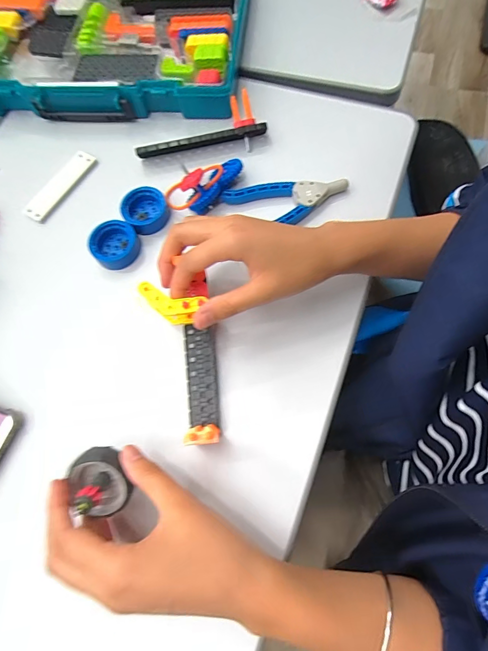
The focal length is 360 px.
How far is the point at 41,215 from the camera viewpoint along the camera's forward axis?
1.300ft

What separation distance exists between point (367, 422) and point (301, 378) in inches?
4.26

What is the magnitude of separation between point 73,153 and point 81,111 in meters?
0.055

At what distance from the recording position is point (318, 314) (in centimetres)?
34.1

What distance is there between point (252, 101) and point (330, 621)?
50.3cm

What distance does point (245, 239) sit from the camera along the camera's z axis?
0.266 meters

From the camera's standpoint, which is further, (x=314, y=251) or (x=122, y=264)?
(x=122, y=264)

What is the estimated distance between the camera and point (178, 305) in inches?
11.41

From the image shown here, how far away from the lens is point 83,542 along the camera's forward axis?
218 millimetres

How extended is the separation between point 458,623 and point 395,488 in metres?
0.115

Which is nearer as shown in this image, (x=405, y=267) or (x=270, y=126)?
(x=405, y=267)

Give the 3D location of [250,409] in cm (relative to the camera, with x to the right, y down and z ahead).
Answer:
(0.6, 7.4, 31.5)

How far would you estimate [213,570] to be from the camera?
0.214 meters

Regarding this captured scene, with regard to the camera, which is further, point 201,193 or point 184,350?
point 201,193

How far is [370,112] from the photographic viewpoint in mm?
416

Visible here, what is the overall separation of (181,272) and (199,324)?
0.142ft

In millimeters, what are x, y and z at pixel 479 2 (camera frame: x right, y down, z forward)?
(898, -1229, 1362)

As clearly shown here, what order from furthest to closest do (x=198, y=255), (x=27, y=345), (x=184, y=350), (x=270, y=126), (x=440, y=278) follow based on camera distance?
(x=270, y=126) > (x=27, y=345) > (x=184, y=350) > (x=198, y=255) > (x=440, y=278)

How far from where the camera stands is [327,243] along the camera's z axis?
0.286 m

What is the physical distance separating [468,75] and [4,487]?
171.1 centimetres

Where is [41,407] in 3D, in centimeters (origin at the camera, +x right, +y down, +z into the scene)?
(-18.7, 7.6, 33.1)

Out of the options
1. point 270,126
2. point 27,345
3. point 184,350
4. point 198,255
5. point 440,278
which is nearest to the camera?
point 440,278

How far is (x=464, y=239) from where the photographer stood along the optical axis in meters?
0.198
